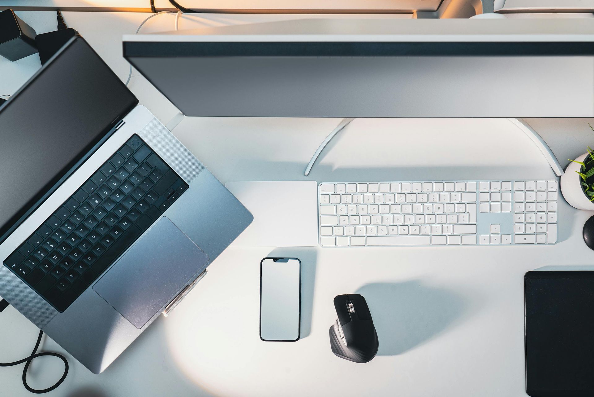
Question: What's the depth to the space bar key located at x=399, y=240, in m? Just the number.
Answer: 0.764

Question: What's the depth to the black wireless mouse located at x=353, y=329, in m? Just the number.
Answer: 0.688

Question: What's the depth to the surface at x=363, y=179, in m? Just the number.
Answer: 0.793

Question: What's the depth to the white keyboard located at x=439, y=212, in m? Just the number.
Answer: 0.763

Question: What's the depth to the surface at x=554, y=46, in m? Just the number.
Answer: 0.470

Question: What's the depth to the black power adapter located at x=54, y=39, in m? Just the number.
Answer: 0.748

